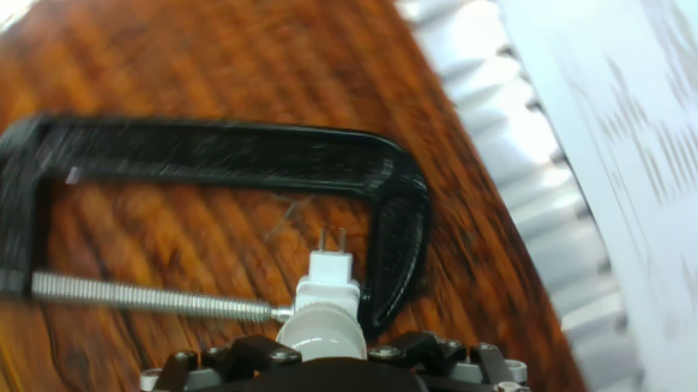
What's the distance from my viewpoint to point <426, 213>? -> Around 357mm
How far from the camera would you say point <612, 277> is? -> Around 375mm
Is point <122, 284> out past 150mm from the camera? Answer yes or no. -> Yes
